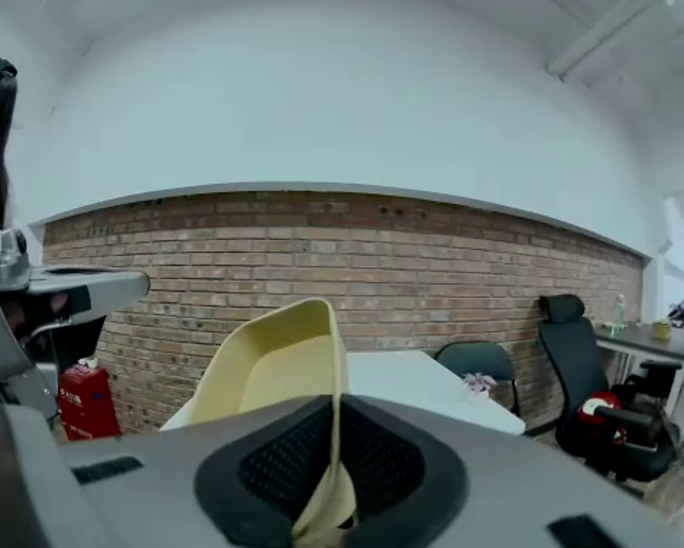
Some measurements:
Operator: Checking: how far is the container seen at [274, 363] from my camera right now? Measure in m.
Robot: 0.177 m.
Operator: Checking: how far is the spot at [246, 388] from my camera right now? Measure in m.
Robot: 0.165 m.
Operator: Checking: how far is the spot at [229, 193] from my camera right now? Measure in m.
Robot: 0.872 m.
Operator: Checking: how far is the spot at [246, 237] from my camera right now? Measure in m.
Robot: 0.875 m.
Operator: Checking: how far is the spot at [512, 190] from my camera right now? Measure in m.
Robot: 0.845 m.
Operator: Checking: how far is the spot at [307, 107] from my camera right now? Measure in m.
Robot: 0.773 m.
